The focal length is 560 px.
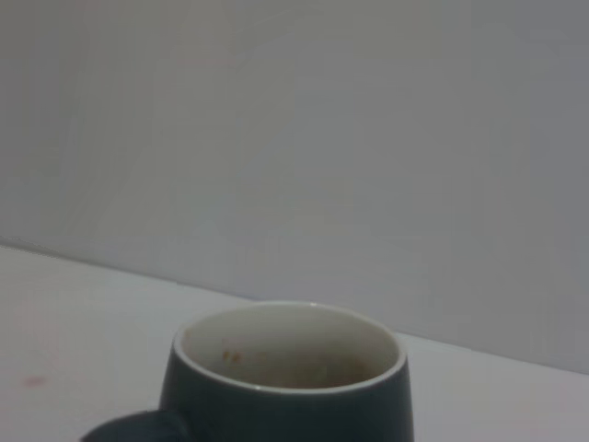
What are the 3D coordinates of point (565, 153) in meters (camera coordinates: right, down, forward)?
(0.174, -0.045, 0.370)

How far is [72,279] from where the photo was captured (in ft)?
1.817

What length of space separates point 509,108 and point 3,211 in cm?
55.9

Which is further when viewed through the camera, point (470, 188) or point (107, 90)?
point (107, 90)

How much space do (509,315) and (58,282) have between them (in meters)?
0.411

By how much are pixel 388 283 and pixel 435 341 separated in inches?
2.29

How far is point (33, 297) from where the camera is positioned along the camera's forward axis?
1.656 feet

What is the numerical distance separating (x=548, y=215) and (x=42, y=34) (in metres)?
0.497

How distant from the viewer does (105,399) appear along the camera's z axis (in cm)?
35.4

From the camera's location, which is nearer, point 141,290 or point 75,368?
point 75,368

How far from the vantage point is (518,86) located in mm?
374

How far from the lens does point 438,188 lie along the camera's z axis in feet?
1.358

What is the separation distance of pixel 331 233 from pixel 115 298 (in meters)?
0.210

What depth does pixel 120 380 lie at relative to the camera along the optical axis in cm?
37.5

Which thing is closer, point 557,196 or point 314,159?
point 557,196

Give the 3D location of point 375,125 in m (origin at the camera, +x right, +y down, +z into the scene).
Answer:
(0.057, -0.074, 0.425)

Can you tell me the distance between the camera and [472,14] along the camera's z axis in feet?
1.236

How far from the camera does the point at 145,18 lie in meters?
0.501

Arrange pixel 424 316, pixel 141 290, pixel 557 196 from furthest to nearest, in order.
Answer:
pixel 141 290
pixel 424 316
pixel 557 196

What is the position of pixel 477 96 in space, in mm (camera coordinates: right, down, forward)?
(122, -87, 387)

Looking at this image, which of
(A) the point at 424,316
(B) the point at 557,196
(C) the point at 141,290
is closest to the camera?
(B) the point at 557,196

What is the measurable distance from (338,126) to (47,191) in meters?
0.352

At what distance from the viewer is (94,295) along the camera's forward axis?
0.517 metres
